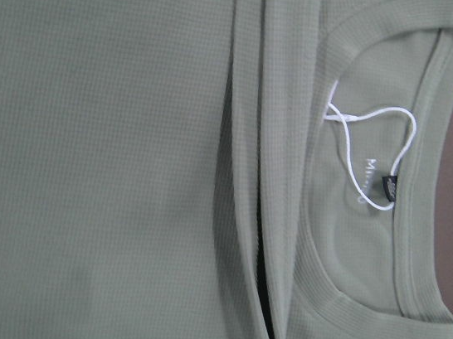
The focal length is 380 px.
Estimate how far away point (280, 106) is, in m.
0.195
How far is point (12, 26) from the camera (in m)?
0.172
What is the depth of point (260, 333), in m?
0.206
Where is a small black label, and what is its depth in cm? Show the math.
Pixel: (388, 180)
Endpoints: (389, 176), (389, 200)
Size in pixels = 200 - 176 = 24 px
Physical size ≈ 1.3 cm
Depth = focal length * physical size / size in pixels = 380 * 1.3 / 24 = 20.6 cm
